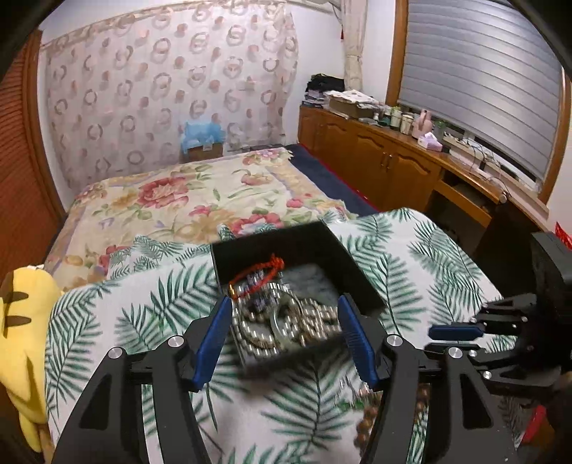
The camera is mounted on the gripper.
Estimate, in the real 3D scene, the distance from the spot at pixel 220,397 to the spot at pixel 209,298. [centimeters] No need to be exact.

11 centimeters

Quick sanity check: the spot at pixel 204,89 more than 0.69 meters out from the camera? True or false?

True

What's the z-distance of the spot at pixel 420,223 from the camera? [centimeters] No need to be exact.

37 centimeters

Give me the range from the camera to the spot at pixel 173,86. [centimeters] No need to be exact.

128 centimeters

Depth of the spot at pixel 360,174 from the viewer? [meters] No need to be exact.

1.56 meters

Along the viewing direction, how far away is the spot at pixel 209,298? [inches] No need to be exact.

9 inches

